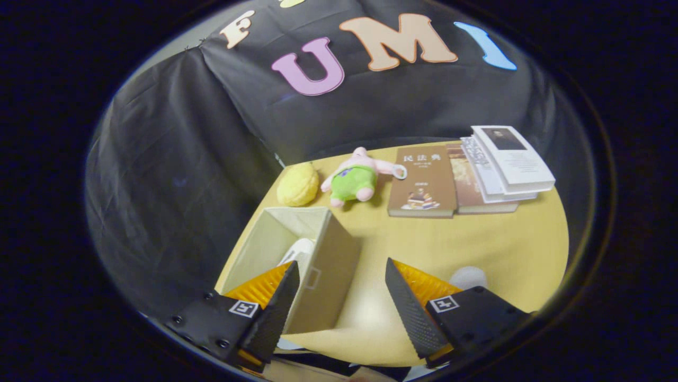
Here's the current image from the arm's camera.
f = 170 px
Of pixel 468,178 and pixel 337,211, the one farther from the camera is pixel 337,211.
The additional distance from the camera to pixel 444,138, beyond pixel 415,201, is 0.202 m.
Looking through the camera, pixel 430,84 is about 0.429 m away.
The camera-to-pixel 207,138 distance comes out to 0.633 m.
